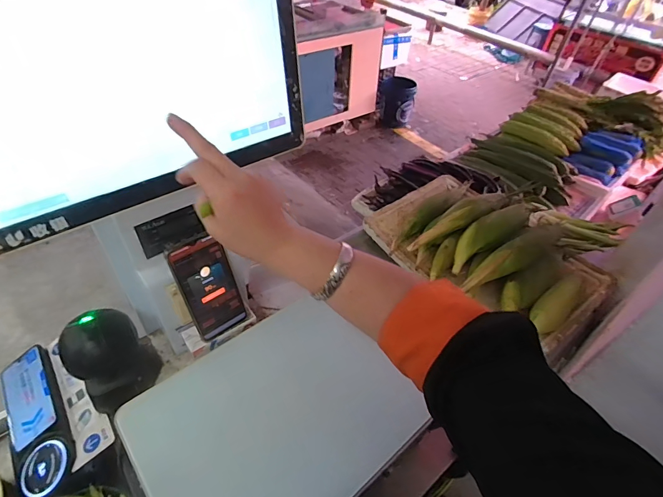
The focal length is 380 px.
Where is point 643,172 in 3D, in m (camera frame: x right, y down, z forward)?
(1.399, -0.340, 1.690)

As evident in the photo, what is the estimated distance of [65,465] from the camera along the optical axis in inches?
20.74

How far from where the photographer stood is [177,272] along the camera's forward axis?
49.9 centimetres

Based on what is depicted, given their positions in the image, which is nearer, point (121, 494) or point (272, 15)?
point (272, 15)

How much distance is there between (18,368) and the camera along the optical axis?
62.7 cm

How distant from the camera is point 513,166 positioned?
150.0 centimetres

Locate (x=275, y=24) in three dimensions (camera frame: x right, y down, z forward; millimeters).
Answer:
(-64, -253, 425)

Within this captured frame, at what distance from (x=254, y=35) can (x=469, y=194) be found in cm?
85.6

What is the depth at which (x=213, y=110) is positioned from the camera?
421 mm

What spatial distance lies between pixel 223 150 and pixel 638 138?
6.583 feet

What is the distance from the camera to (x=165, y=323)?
0.563m

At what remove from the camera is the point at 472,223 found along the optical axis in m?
0.904

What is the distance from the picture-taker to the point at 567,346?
2.579 feet

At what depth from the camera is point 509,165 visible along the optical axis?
152.3cm

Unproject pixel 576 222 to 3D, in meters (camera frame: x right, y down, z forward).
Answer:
(0.709, -0.075, 1.091)

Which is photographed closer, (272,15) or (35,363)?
(272,15)

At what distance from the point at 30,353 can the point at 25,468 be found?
0.183 meters

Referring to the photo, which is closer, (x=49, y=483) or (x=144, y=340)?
(x=49, y=483)

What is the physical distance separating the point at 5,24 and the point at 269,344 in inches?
18.80

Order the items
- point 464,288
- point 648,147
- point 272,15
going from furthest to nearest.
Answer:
point 648,147
point 464,288
point 272,15

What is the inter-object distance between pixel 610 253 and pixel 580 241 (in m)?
0.077

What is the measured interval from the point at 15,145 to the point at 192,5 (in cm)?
20.3

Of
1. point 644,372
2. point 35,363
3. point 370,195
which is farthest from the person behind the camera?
point 370,195
